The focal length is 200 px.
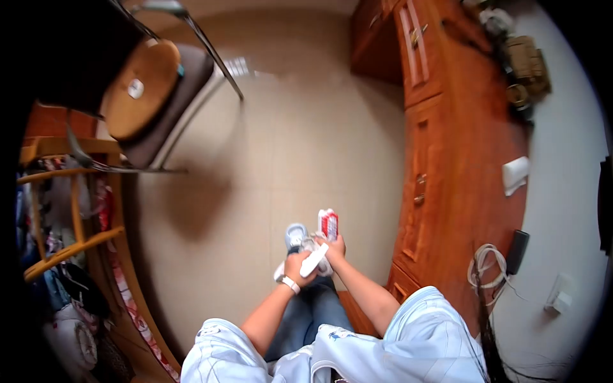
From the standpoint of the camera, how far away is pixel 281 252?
106.2 centimetres

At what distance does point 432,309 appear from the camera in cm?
23.1

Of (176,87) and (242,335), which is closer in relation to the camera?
(242,335)

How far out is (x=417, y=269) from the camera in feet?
1.25

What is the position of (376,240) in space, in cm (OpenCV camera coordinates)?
(33.3, 19.7, 102.1)

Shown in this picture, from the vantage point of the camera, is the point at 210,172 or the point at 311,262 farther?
the point at 210,172

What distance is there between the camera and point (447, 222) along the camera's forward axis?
0.976 ft

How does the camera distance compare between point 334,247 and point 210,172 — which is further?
point 210,172

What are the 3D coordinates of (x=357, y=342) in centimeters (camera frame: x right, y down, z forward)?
(6.1, 20.4, 23.1)

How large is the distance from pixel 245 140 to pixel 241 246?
0.60 metres

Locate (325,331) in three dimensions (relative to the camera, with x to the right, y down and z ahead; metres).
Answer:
(0.015, 0.212, 0.275)

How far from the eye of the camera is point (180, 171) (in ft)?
2.93

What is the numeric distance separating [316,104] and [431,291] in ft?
3.20

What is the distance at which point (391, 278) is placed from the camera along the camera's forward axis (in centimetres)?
49.1

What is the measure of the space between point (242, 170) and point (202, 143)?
27.2 centimetres

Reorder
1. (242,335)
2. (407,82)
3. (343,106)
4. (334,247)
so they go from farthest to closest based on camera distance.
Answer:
(343,106) → (334,247) → (407,82) → (242,335)

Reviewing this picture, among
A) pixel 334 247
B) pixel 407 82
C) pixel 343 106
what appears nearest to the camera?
pixel 407 82

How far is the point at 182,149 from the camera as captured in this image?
2.479 ft

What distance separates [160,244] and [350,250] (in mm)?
1259

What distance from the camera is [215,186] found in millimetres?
973

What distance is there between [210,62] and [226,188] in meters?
0.67

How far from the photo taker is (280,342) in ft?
1.49

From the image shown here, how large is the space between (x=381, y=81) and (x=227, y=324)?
3.888 ft
